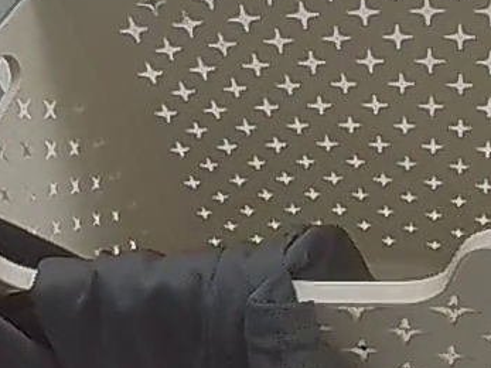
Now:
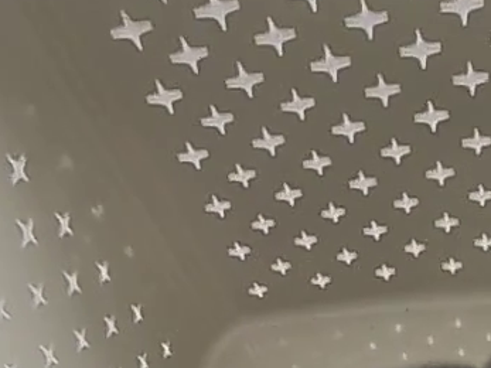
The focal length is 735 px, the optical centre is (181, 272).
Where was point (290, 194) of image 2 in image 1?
[238, 180]
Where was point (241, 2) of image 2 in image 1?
[216, 67]
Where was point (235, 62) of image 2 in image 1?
[210, 99]
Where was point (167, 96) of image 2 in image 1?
[167, 112]
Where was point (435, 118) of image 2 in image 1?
[328, 144]
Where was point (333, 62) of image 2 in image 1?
[268, 106]
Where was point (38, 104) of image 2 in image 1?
[90, 109]
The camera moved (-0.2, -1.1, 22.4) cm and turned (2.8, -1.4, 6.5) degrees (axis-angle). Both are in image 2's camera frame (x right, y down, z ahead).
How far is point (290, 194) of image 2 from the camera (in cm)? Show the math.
Match in image 1: (238, 180)
Lens distortion: small
With the camera's turn undone = (238, 180) rotated by (-2.8, 1.4, -6.5) degrees = (247, 209)
Shift in x = 247 - 290 = -43 px
Pixels from centre = 247 - 181 = 66 px
Depth = (focal length * move right - pixels from centre * move ahead) / shift = (735 * (-0.2) - 66 * 22.4) / (-43) = (-147 - 1478.4) / (-43) = -1625.4 / (-43) = 37.8 cm
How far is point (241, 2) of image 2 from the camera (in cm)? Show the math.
Match in image 1: (216, 67)
Lens distortion: too large to triangulate
Depth ≈ 29.7 cm
